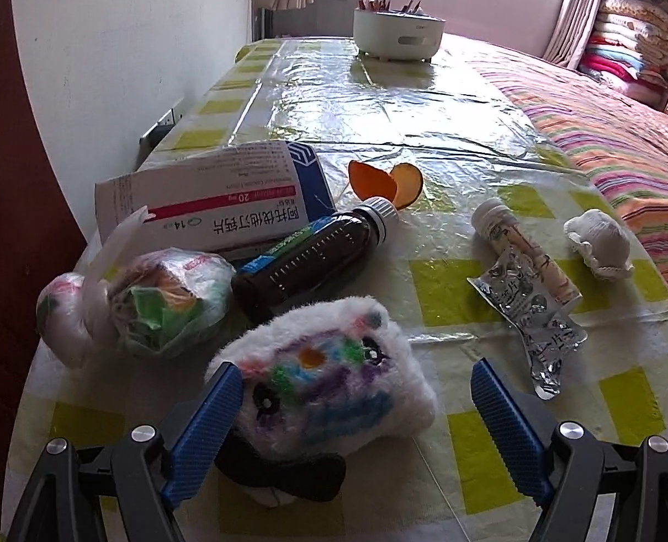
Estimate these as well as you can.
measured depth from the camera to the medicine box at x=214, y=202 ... 19.7 cm
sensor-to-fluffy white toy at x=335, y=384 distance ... 12.1 cm
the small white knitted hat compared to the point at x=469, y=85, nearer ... the small white knitted hat
